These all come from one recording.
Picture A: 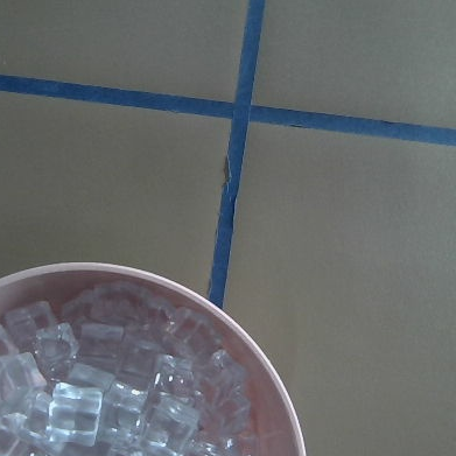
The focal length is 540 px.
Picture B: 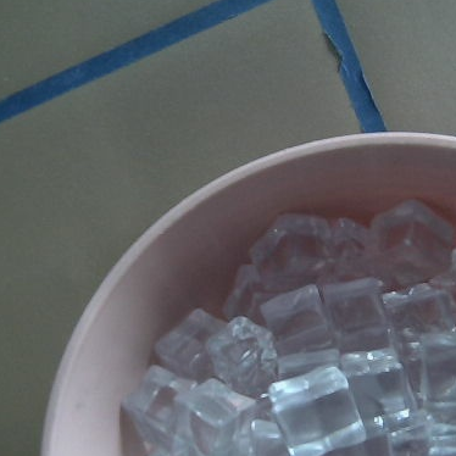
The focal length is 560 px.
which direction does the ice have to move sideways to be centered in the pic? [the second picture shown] left
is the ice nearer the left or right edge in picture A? left
